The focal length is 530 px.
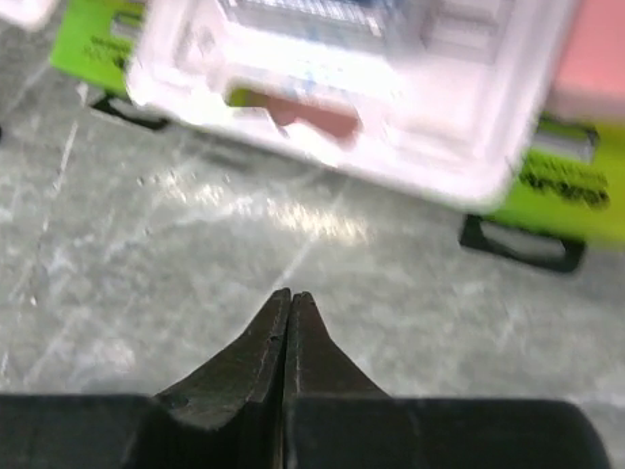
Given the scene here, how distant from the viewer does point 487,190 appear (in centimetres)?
11.5

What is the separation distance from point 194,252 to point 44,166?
14.5 centimetres

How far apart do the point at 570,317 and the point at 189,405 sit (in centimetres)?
26.5

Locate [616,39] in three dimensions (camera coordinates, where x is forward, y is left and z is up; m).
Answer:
(0.111, -0.064, 0.041)

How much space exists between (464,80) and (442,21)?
15 mm

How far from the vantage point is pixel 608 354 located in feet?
0.911

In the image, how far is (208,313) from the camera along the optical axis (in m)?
0.345

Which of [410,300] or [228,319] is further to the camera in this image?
[228,319]

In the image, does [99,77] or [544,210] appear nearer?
[544,210]

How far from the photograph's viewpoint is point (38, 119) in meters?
0.402

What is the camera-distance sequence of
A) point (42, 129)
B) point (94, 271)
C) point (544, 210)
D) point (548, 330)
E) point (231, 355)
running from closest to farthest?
point (231, 355), point (544, 210), point (548, 330), point (94, 271), point (42, 129)

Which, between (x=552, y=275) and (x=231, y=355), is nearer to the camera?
(x=231, y=355)

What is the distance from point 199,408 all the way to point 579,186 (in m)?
0.195

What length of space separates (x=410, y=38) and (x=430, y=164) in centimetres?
3.0

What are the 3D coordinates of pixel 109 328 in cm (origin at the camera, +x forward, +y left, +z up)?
(36.5, 14.0, -6.5)

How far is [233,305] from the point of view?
0.341 m

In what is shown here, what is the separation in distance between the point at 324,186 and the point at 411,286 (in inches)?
3.19

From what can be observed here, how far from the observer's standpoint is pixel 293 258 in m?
0.332

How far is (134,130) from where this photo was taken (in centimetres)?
37.6

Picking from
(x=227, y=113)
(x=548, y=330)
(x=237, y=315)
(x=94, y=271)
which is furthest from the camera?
(x=94, y=271)

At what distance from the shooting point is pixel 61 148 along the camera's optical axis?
393 mm

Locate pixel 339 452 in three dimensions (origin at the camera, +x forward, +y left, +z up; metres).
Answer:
(0.031, -0.002, -0.013)

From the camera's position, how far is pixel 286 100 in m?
0.131
